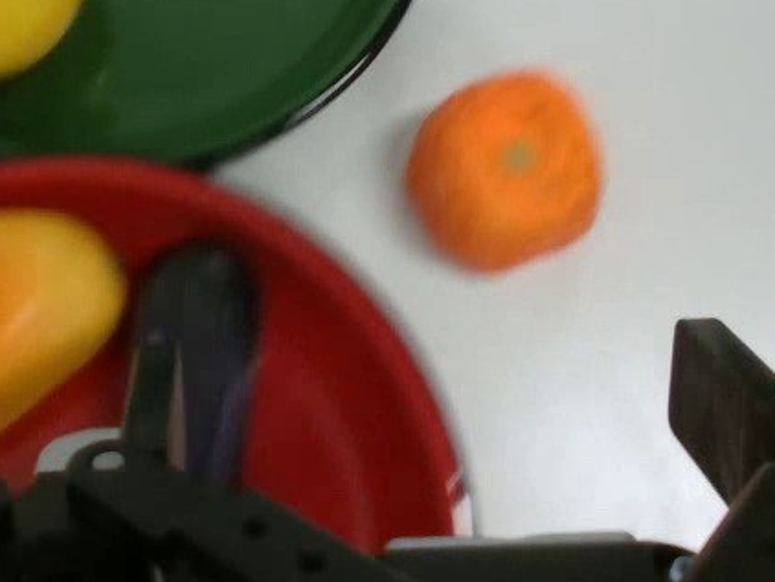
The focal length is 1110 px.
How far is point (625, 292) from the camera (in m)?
0.354
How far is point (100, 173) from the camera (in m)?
0.332
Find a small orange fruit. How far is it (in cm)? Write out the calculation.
Position in the image: (505, 162)
Edge pixels: (413, 205), (591, 137)
Span in the image = √((591 - 413)² + (205 - 137)²) = 191 px
Actual span ≈ 5.5 cm
Distance from the camera = focal length × actual span / span in the image = 1110 × 5.5 / 191 = 32.0 cm
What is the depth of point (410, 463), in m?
0.326
